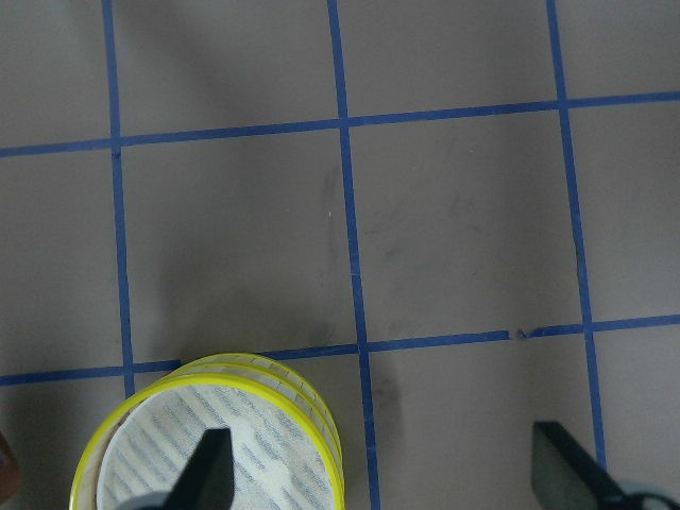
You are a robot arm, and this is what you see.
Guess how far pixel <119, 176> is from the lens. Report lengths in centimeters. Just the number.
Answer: 51.9
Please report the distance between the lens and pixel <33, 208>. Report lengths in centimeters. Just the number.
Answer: 51.7
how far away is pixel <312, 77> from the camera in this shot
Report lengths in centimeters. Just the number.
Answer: 52.6
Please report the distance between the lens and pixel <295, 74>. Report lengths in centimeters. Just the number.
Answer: 52.6
